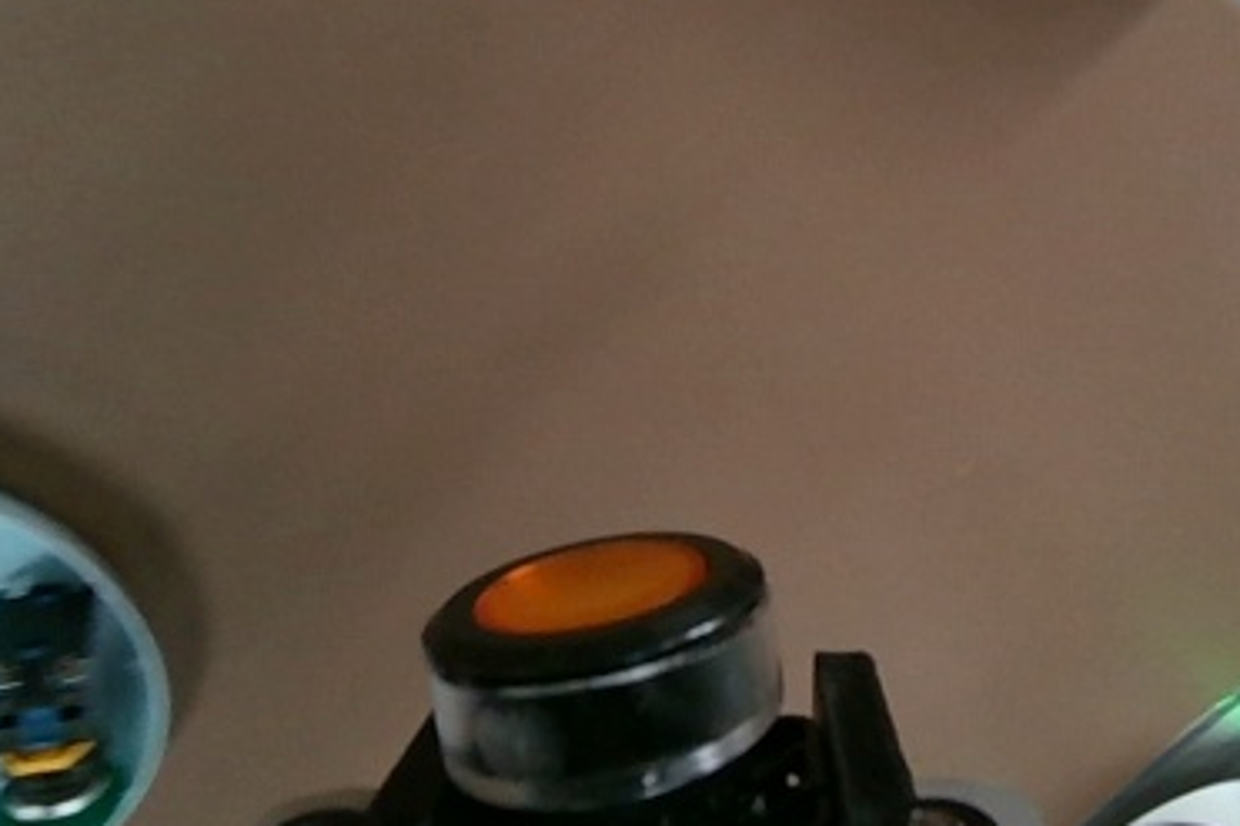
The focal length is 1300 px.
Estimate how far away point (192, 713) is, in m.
0.427
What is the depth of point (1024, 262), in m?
0.433
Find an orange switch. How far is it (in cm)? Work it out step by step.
Position in the image: (603, 663)
Edge pixels: (432, 709), (773, 640)
Apparent span = sqrt((773 - 432)^2 + (709 - 640)^2) = 348 px
Physical span ≈ 3.4 cm
Depth = focal length * physical span / apparent span = 1300 * 3.4 / 348 = 12.7 cm
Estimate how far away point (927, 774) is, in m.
0.537
